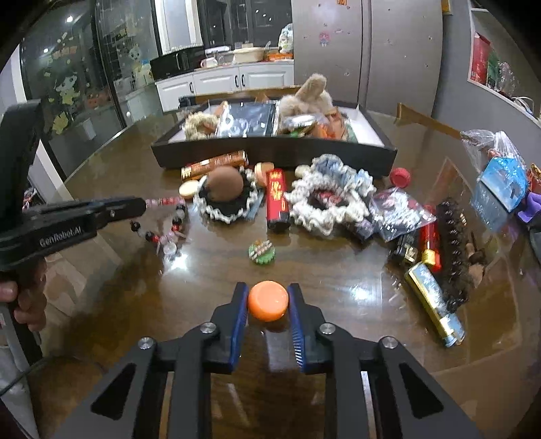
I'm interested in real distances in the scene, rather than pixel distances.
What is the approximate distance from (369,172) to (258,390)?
0.243m

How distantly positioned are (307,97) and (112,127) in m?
1.892

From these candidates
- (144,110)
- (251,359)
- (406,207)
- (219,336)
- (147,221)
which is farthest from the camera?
(144,110)

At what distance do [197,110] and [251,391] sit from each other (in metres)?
0.426

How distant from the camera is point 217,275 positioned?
0.158 metres

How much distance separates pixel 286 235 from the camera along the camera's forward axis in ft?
0.584

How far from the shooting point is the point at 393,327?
11.8 centimetres

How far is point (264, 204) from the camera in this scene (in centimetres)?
20.5

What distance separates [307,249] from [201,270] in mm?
88

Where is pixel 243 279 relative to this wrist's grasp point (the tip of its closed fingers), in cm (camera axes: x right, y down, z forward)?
(-1.8, -0.1, 2.5)

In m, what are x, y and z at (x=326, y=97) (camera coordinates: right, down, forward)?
(0.103, -0.234, 0.291)

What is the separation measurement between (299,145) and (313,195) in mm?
60

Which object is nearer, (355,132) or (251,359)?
(251,359)

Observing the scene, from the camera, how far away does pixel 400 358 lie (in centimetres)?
5.2

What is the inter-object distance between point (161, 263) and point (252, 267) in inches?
3.28

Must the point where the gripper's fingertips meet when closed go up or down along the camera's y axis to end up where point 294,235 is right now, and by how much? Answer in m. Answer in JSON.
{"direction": "up", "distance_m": 0.035}

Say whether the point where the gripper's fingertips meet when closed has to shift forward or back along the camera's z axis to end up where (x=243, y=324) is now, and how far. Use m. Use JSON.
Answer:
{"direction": "back", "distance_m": 0.040}

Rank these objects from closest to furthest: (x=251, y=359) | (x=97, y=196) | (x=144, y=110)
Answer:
(x=251, y=359) → (x=97, y=196) → (x=144, y=110)

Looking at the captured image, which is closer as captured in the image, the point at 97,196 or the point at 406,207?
the point at 406,207

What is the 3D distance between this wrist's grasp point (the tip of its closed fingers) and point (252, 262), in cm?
3.9

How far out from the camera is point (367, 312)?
129 millimetres

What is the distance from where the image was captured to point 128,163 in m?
0.313

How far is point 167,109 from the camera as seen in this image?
1644 millimetres

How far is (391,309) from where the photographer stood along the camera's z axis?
12.7cm

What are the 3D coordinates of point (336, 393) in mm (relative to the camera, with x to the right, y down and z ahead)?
(20, 46, 44)

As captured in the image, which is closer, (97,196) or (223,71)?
(97,196)

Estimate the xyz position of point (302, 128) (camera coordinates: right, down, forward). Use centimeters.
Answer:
(4.3, -12.9, 22.9)
